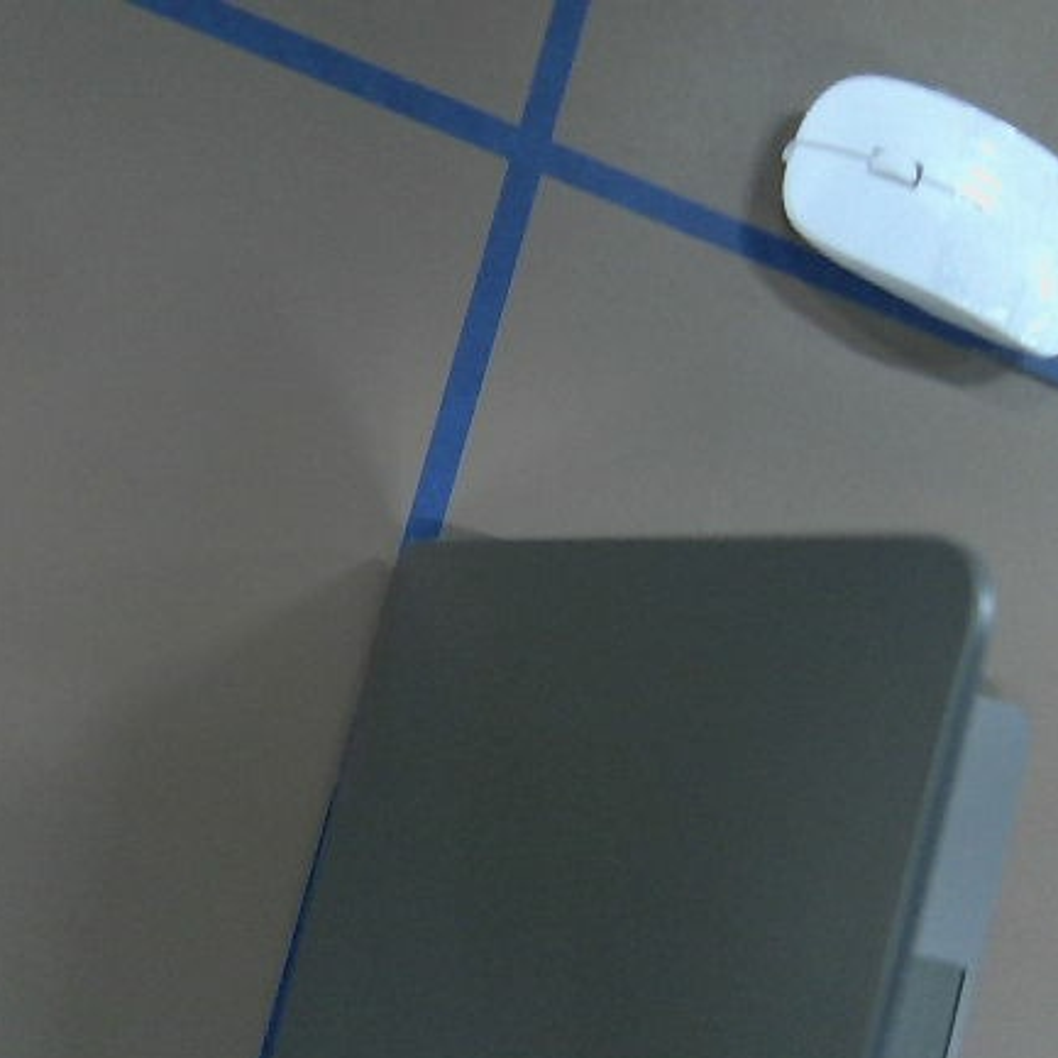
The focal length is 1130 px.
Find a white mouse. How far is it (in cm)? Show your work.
Location: (917, 189)
Edges: (902, 295), (997, 118)
Apparent size = √((997 - 902)² + (295 - 118)²) = 201 px
Physical size ≈ 5.9 cm
Distance from the camera = focal length × physical size / apparent size = 1130 × 5.9 / 201 = 33.2 cm
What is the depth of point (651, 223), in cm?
32.9
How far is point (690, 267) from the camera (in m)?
0.332
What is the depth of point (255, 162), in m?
0.298
